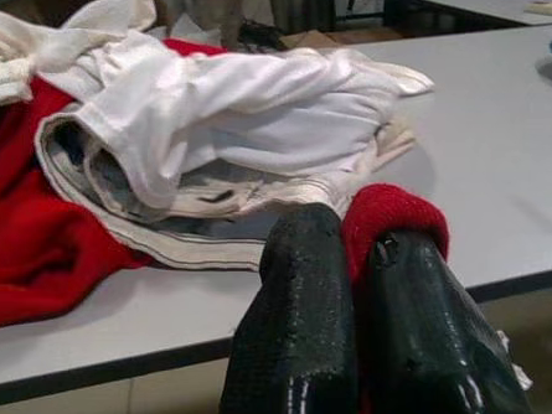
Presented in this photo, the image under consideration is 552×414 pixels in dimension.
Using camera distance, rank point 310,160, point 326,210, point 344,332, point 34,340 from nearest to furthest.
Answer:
point 344,332 < point 326,210 < point 34,340 < point 310,160

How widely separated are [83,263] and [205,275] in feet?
0.252

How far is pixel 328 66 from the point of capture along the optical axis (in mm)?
391

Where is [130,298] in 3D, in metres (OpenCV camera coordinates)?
(-0.092, 0.058, 0.332)

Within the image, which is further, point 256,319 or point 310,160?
point 310,160

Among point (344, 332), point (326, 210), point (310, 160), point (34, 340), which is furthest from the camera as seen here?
point (310, 160)

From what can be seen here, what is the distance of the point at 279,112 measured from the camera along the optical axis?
377mm

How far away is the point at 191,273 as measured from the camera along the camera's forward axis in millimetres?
351

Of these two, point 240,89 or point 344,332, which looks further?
point 240,89

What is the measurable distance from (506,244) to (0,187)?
1.175 feet

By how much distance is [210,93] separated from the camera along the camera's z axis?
34.4 centimetres

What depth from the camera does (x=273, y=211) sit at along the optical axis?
35.3cm

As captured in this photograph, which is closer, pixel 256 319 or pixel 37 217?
pixel 256 319

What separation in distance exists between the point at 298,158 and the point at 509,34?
724mm

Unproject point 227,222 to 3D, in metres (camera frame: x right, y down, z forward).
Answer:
(-0.034, 0.011, 0.370)

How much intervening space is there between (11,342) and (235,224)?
6.02 inches

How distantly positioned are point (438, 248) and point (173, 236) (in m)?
0.297

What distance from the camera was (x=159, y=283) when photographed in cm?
34.3

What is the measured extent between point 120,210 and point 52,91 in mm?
109

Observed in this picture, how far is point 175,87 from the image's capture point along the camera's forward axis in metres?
0.341

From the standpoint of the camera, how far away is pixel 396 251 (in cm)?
7.3

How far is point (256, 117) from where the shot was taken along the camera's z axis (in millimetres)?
369

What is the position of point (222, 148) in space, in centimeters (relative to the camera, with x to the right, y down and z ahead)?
(-3.8, -4.3, 37.1)
